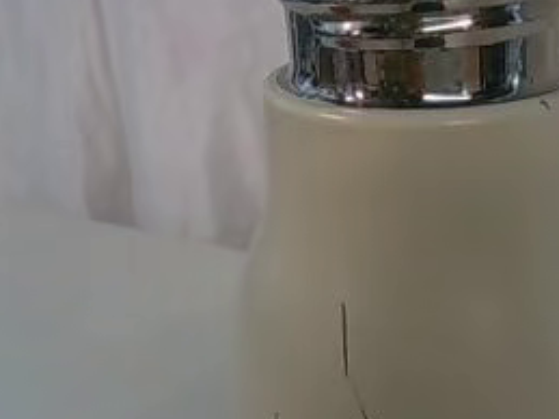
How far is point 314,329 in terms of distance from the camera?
4.73 inches

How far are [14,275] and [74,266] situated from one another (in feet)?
0.125

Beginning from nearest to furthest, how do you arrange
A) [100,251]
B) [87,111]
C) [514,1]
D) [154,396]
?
[514,1] → [154,396] → [100,251] → [87,111]

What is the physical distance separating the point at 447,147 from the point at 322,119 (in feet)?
0.056

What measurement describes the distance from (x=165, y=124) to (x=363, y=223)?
0.572 m

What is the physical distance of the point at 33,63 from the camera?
2.390ft

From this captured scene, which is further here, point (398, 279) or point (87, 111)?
point (87, 111)

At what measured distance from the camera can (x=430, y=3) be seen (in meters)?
0.106

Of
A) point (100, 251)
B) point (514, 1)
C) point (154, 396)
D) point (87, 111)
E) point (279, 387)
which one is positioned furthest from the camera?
point (87, 111)

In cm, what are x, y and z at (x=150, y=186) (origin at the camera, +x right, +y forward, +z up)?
(-10.1, 70.7, 1.7)

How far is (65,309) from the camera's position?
20.88 inches

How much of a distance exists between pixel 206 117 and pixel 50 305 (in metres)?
0.185

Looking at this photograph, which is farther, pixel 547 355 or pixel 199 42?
pixel 199 42

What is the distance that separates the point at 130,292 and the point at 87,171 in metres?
0.224

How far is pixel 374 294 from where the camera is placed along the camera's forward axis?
0.373 feet

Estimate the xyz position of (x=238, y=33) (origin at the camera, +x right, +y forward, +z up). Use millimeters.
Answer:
(-26, 602, 121)

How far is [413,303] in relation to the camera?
11.2 cm

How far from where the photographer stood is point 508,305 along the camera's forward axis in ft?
0.365

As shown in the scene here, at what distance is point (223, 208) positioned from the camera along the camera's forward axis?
666 millimetres

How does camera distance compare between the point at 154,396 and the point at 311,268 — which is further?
the point at 154,396

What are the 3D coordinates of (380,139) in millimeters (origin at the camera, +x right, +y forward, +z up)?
(13, 108, 9)

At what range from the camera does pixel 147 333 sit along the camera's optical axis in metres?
0.493

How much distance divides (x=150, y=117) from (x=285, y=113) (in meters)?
0.571
